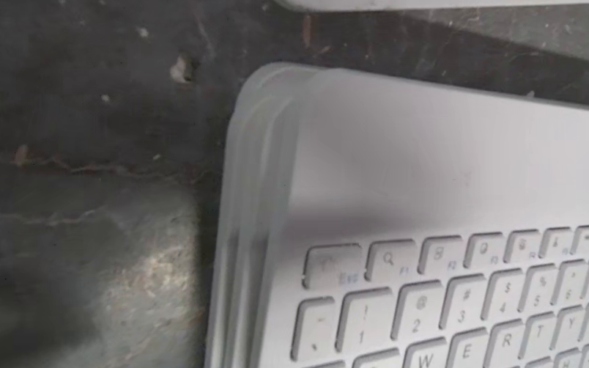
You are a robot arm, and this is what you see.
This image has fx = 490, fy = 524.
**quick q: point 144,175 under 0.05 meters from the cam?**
No

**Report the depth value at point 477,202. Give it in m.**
0.135

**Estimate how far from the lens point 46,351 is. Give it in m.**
0.117

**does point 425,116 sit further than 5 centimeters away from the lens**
Yes

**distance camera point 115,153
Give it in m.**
0.110

